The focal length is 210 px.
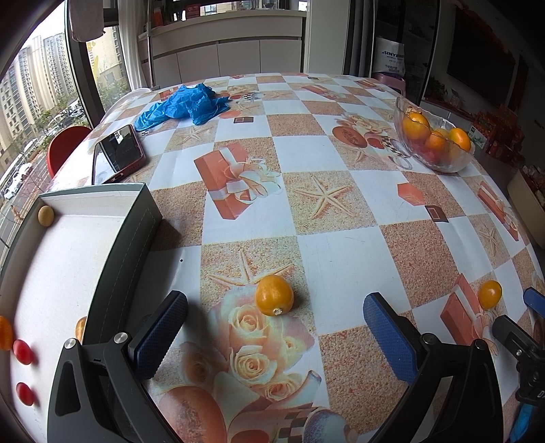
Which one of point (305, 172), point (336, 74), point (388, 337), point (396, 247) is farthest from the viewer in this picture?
point (336, 74)

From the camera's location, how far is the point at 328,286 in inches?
4.64

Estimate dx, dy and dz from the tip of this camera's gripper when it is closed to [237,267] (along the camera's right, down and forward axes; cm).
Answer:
(-2.2, -1.4, -0.6)

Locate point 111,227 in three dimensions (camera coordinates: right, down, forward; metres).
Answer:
(-0.139, -0.004, 0.139)

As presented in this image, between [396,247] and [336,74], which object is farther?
[336,74]

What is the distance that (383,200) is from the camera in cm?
16.0

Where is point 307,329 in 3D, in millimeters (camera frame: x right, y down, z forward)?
(17, 51, 104)

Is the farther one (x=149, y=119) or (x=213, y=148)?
(x=149, y=119)

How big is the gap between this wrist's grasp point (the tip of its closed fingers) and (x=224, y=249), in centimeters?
4.0

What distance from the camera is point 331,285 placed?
11.8 cm

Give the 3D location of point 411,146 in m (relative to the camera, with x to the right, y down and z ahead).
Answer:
(0.160, -0.102, 0.193)

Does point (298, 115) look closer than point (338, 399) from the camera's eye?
No

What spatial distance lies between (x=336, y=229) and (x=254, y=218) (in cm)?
5.8

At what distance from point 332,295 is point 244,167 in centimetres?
13.0

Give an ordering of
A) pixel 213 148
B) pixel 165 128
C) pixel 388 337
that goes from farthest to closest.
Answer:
pixel 165 128, pixel 213 148, pixel 388 337

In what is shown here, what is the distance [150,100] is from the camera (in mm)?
356

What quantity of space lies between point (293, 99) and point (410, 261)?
303 mm

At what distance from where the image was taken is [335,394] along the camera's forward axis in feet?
0.267

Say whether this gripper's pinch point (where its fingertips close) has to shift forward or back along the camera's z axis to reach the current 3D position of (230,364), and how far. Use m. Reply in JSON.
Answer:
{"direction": "back", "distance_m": 0.039}

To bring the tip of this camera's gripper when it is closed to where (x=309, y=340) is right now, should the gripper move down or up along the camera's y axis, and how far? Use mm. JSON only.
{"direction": "down", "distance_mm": 22}

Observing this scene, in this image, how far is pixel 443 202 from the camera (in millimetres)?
164

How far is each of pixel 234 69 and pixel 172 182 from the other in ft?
4.774

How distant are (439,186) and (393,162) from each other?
6.2 cm

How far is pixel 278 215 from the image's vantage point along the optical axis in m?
0.149

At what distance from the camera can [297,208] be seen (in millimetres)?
153

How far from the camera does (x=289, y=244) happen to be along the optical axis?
0.442 feet

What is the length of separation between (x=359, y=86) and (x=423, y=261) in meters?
0.468
